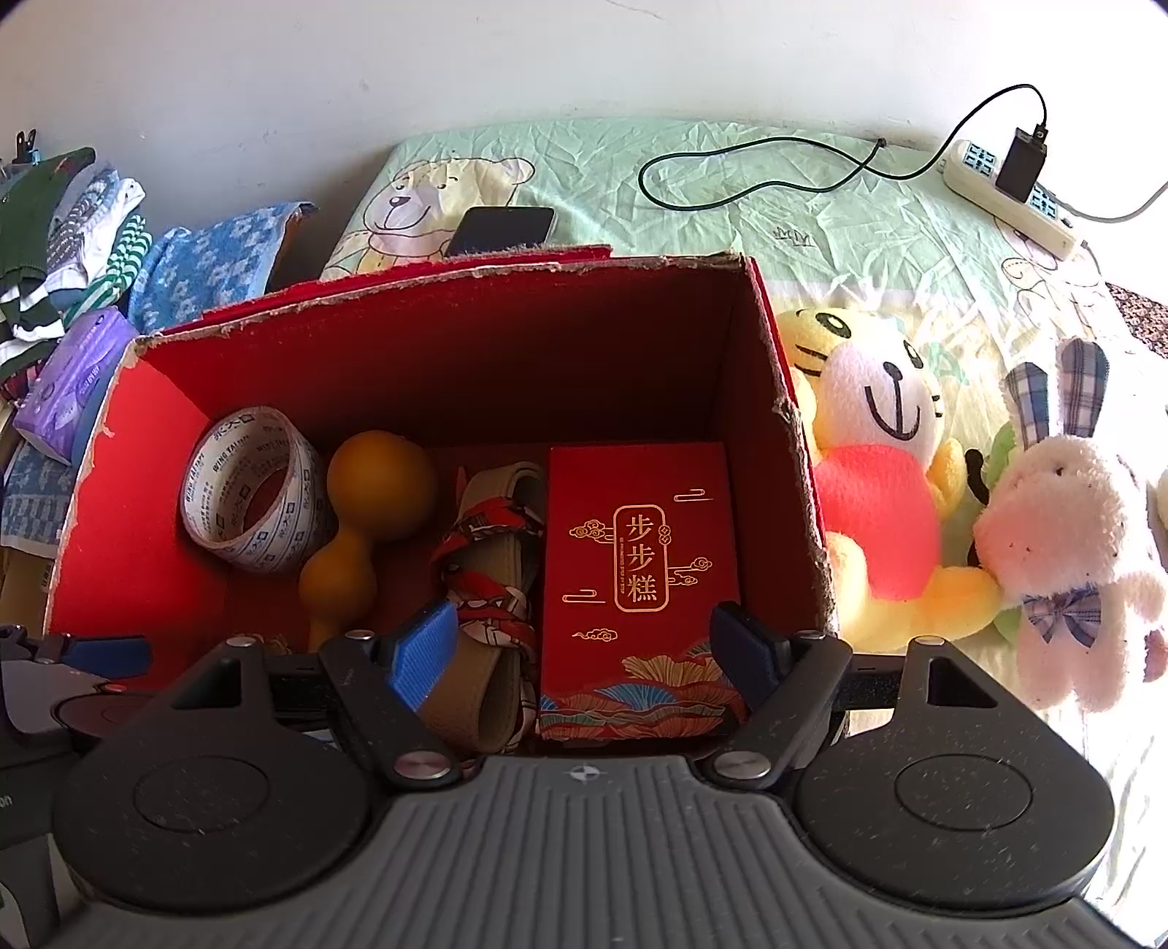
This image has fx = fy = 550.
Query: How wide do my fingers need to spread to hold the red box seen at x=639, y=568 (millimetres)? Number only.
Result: 77
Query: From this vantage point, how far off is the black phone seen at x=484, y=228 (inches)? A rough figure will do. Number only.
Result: 14
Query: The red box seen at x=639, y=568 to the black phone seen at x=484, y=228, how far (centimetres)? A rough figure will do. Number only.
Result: 28
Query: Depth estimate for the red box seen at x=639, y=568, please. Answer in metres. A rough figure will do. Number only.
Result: 0.22
